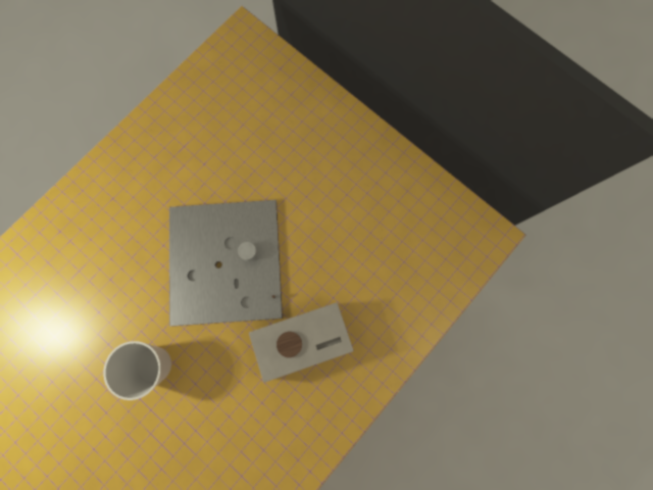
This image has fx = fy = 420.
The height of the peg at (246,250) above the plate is 25 mm.
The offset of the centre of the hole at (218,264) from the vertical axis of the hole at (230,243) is 44 mm.
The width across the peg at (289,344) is 42 mm.
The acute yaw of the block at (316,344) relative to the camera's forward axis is 71 deg.
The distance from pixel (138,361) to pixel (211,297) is 168 mm.
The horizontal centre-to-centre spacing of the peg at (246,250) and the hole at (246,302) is 89 mm.
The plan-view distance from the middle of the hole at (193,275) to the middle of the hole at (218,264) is 49 mm.
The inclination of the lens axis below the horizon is 80 deg.
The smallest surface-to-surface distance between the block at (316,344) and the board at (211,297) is 6 mm.
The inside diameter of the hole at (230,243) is 23 mm.
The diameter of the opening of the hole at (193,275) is 21 mm.
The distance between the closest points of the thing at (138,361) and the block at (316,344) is 143 mm.
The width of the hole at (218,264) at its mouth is 14 mm.
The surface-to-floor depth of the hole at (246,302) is 6 mm.
